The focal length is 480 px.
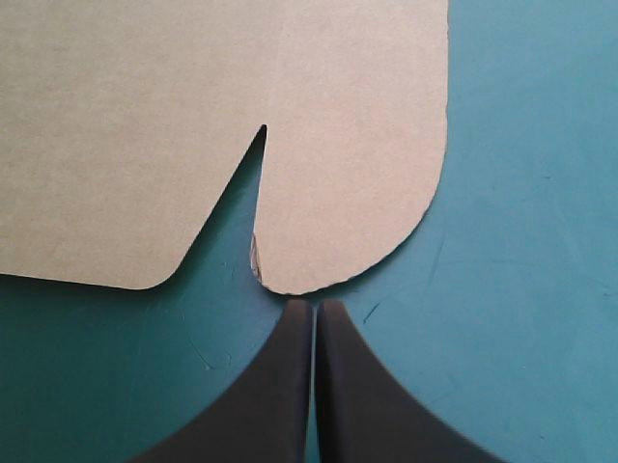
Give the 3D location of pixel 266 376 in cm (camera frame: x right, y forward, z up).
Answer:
(-0.7, 8.3, -2.9)

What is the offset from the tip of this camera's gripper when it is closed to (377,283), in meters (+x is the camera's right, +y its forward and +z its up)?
(0.032, 0.106, -0.003)

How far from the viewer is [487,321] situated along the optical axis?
0.219 meters

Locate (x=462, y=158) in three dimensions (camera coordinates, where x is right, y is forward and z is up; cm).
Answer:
(8.1, 25.2, 2.7)

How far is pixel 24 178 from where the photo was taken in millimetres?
263

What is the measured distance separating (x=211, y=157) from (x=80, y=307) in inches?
3.88

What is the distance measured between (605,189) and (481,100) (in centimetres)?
7.7

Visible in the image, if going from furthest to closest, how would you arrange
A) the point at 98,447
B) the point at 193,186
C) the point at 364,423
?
the point at 193,186 → the point at 98,447 → the point at 364,423

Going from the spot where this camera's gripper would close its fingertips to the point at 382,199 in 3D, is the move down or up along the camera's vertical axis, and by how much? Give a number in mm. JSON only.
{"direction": "up", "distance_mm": 37}

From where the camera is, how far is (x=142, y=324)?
22.7 centimetres

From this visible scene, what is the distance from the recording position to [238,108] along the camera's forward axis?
27.3 cm

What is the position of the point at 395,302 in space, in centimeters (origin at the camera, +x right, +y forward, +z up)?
(4.1, 22.4, -4.4)

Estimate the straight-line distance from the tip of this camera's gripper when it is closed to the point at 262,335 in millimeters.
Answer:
105

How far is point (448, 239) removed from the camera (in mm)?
235

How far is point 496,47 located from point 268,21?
137 millimetres

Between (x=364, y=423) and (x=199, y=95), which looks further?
(x=199, y=95)

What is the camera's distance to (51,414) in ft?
0.700

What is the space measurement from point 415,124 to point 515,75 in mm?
66

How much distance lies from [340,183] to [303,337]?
0.516ft

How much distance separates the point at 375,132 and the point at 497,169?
0.066m

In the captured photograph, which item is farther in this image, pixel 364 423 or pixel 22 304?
pixel 22 304

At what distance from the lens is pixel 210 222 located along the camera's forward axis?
0.245m

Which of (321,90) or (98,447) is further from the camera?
(321,90)

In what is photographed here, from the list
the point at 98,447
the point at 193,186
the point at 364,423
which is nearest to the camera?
the point at 364,423

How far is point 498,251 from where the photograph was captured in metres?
0.231

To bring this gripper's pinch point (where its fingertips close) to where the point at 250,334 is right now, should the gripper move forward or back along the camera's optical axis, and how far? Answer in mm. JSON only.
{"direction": "forward", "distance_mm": 100}

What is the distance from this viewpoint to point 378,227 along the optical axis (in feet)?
0.780
